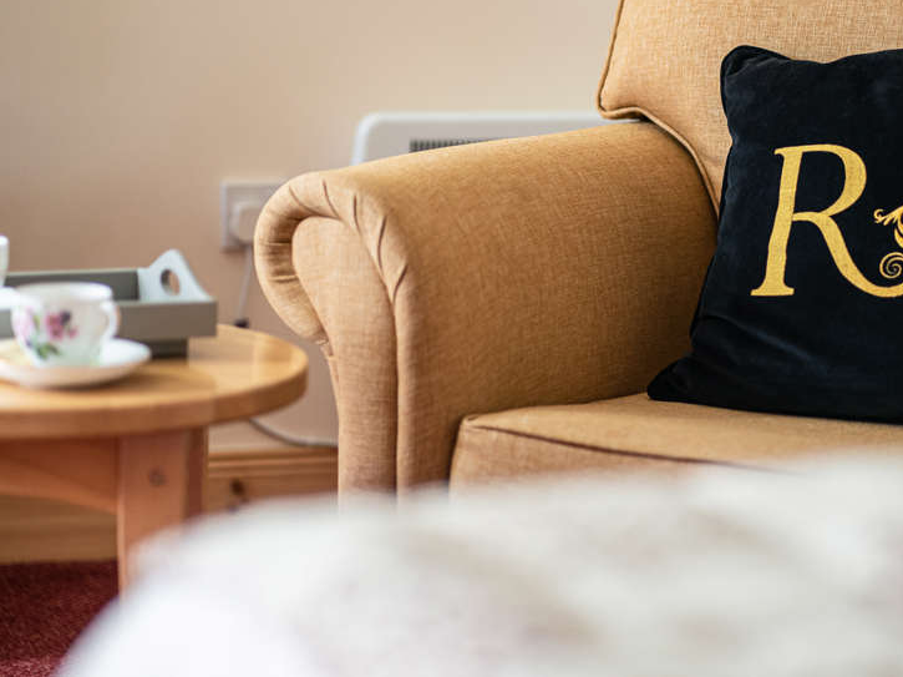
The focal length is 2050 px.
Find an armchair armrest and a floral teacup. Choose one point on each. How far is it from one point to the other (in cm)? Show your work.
Armchair armrest: at (487, 281), depth ≈ 215.3 cm
Floral teacup: at (64, 322), depth ≈ 177.5 cm
Offset across the image ≈ 35.2 cm
Depth offset = 215.3 - 177.5 = 37.8 cm
Distance = √(offset across the image² + depth offset²) = √(35.2² + 37.8²) = 51.7 cm
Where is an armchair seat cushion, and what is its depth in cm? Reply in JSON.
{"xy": [663, 438], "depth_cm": 201.2}
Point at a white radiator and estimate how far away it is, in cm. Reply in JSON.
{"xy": [453, 129], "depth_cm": 304.1}
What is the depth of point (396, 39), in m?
3.070
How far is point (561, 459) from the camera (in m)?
2.030
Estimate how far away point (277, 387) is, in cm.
182.3
